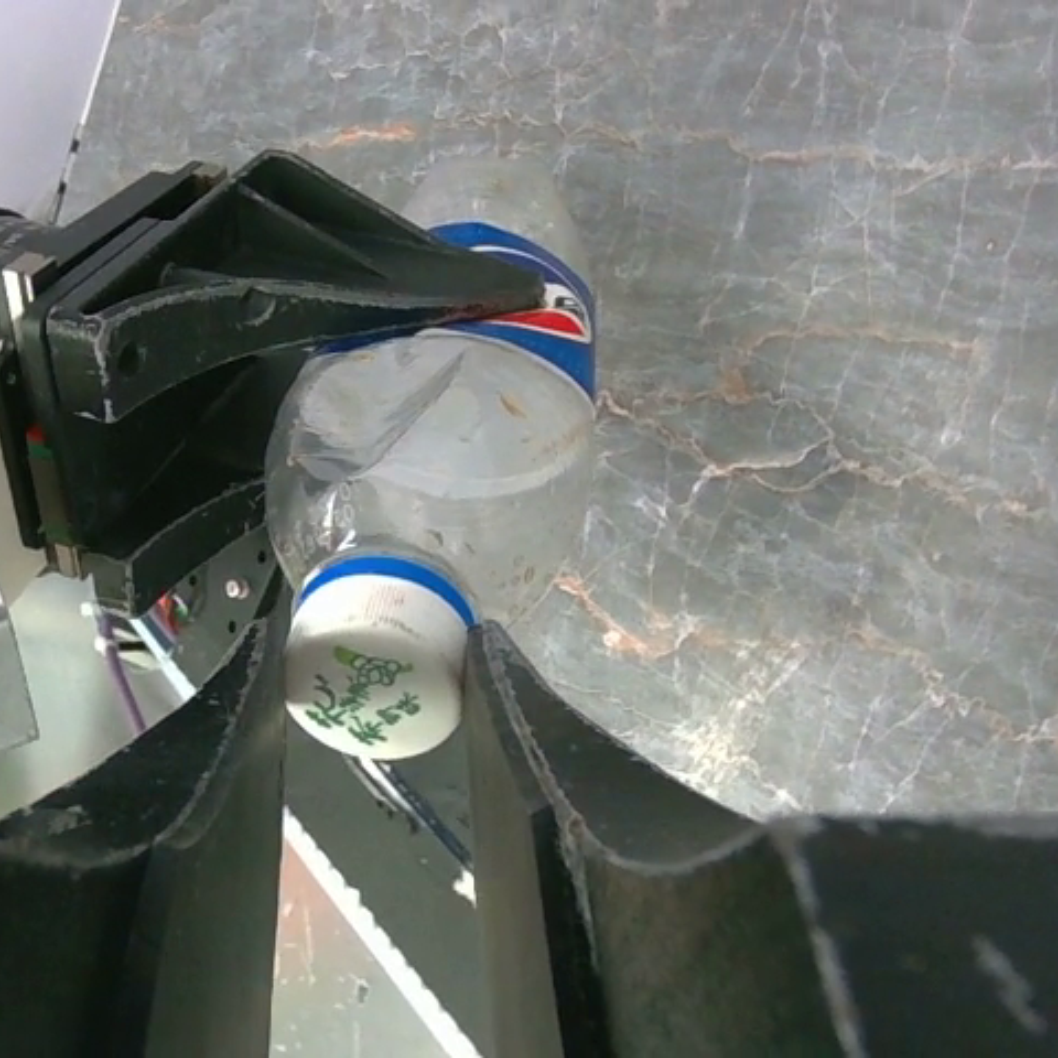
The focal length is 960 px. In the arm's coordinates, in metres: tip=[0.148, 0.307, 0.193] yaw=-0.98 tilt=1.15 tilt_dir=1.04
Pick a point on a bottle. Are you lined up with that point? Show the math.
Bottle: at (430, 457)
Going straight down, the gripper lands at: (379, 639)
Gap right in the picture ≈ -0.014 m, ignoring height (the point only appears right of the landing spot because of the viewpoint)
Gap up in the picture ≈ 0.033 m
Picture right, in the arm's axes = (cos(yaw), sin(yaw)) = (cos(-0.98), sin(-0.98)) = (0.557, -0.830)
Picture up, in the arm's axes = (-sin(yaw), cos(yaw)) = (0.830, 0.557)
Move = gap right × picture right + gap up × picture up = -0.014 × (0.557, -0.830) + 0.033 × (0.830, 0.557) = (0.020, 0.030) m
New position = tip + move = (0.148, 0.307) + (0.020, 0.030) = (0.168, 0.337) m
Length of the move = √(0.020² + 0.030²) = 0.036 m
Lined up (within 0.02 m)? 0.036 ≥ 0.02, so no
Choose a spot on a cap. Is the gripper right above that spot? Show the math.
Cap: at (384, 616)
Going straight down, the gripper lands at: (379, 639)
Gap right in the picture ≈ 0.007 m
Gap up in the picture ≈ 0.003 m
Picture right, in the arm's axes = (cos(yaw), sin(yaw)) = (cos(-0.98), sin(-0.98)) = (0.557, -0.830)
Picture up, in the arm's axes = (-sin(yaw), cos(yaw)) = (0.830, 0.557)
Move = gap right × picture right + gap up × picture up = 0.007 × (0.557, -0.830) + 0.003 × (0.830, 0.557) = (0.006, -0.004) m
New position = tip + move = (0.148, 0.307) + (0.006, -0.004) = (0.154, 0.303) m
Length of the move = √(0.006² + (-0.004)²) = 0.007 m
Lined up (within 0.02 m)? 0.007 < 0.02, so yes
